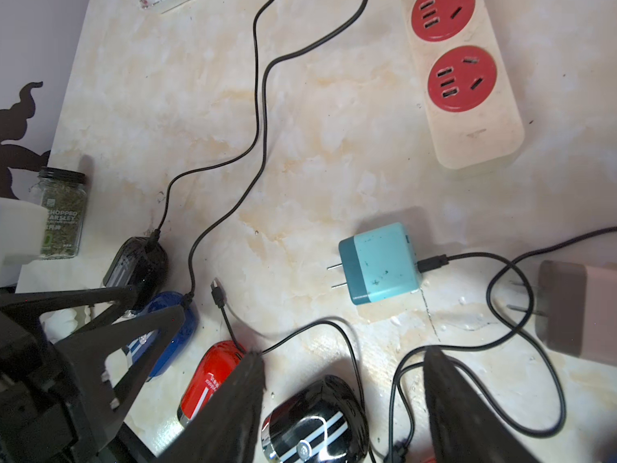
Prompt: If this photo were flipped vertically, which side would the power strip located at (461, 71) be on, right or left? Format: JSON
Response: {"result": "right"}

Prompt: If the photo is trimmed a little at a time from the bottom, which of the power strip located at (461, 71) or the teal charger located at (379, 261) gets cut off first? Format: JSON
Response: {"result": "the teal charger"}

